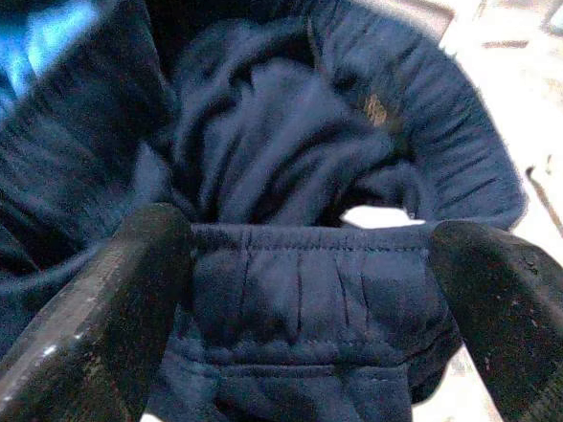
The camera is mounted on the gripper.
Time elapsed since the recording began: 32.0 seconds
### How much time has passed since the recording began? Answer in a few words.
32.0 seconds

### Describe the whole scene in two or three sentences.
A crumpled dark navy garment with a stitched, gathered band fills most of the view. Two dark gripper fingers reach in from the lower left and lower right corners, on either side of the band. The background is bright and washed out on the right, with a patch of lighter blue at the upper left.

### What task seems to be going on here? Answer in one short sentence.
A gripper seems to be handling a piece of clothing.

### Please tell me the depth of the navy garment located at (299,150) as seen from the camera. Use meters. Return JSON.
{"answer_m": 0.148}

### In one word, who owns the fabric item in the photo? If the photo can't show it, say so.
Unknown

